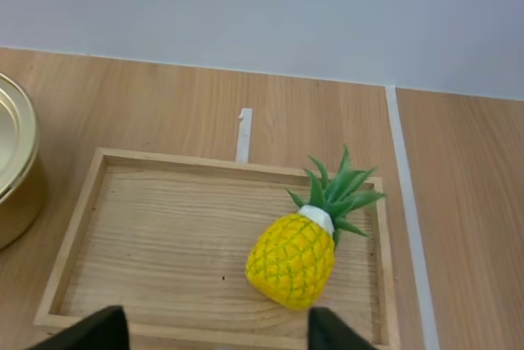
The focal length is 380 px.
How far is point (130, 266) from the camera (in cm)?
30.6
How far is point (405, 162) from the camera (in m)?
0.39
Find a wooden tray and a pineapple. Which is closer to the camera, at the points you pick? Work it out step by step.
Wooden tray: pixel (163, 231), depth ≈ 32.3 cm
Pineapple: pixel (290, 263), depth ≈ 25.8 cm
Comparison: 25.8 < 32.3
Closer: pineapple
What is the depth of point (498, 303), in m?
0.32
